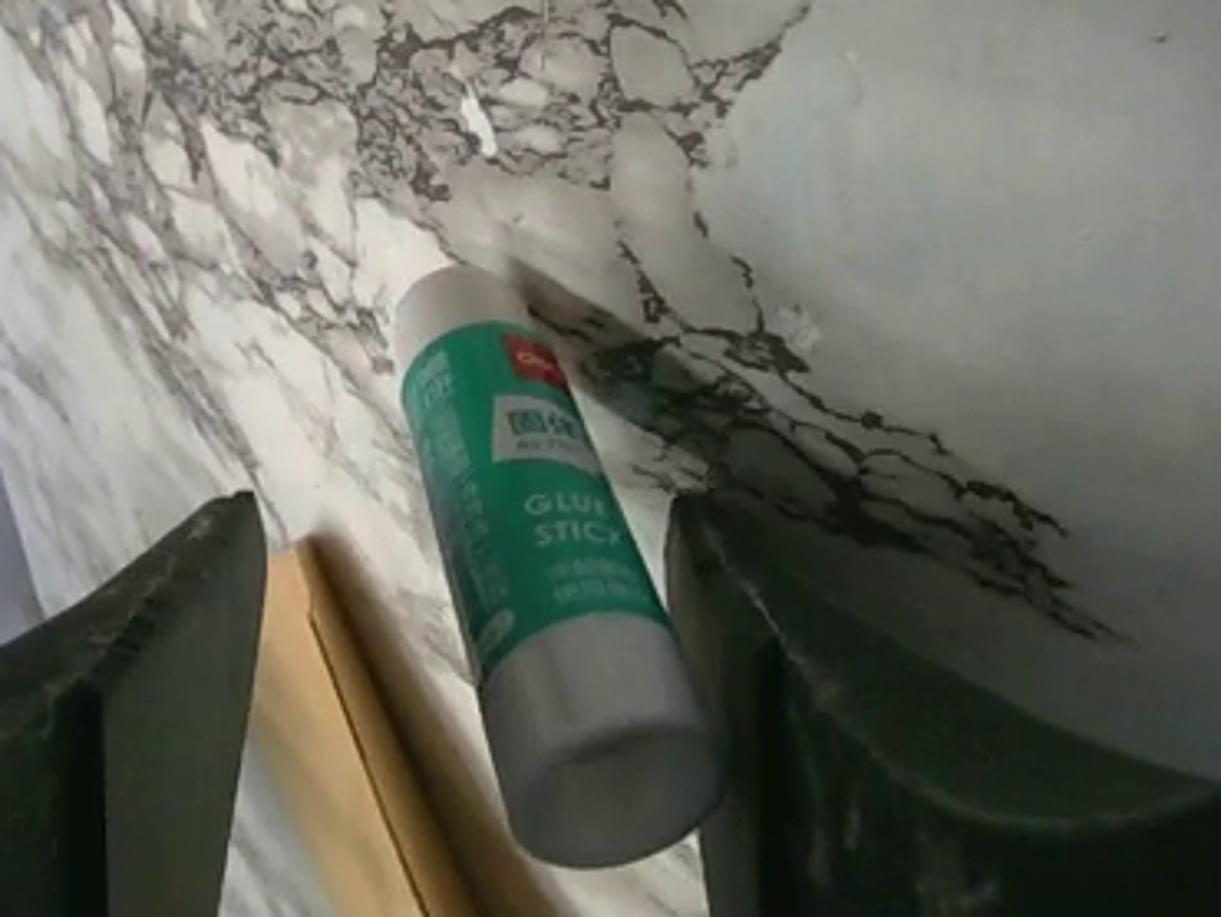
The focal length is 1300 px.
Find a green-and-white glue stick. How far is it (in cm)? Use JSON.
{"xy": [605, 747], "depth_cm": 10.6}
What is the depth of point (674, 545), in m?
0.143
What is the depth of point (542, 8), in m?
0.144
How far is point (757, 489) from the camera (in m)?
0.141
